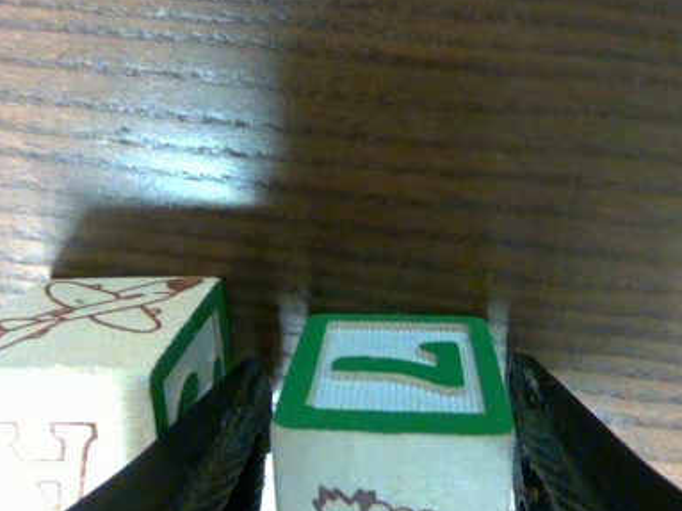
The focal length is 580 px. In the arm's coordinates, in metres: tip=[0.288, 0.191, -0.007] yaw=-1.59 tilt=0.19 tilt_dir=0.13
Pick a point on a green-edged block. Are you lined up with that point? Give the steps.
Green-edged block: at (437, 369)
Where the gripper would land: (376, 407)
Error right in the picture ≈ 0.009 m
Error up in the picture ≈ 0.014 m
Picture right, in the arm's axes = (cos(yaw), sin(yaw)) = (cos(-1.59), sin(-1.59)) = (-0.019, -1.000)
Picture up, in the arm's axes = (-sin(yaw), cos(yaw)) = (1.000, -0.019)
Move = error right · picture right + error up · picture up = 0.009 · (-0.019, -1.000) + 0.014 · (1.000, -0.019) = (0.014, -0.009) m
Goal = tip + move = (0.288, 0.191) + (0.014, -0.009) = (0.302, 0.182) m
Distance to move = √(0.014² + (-0.009)²) = 0.017 m
Lined up (within 0.02 m)? 0.017 < 0.02, so yes
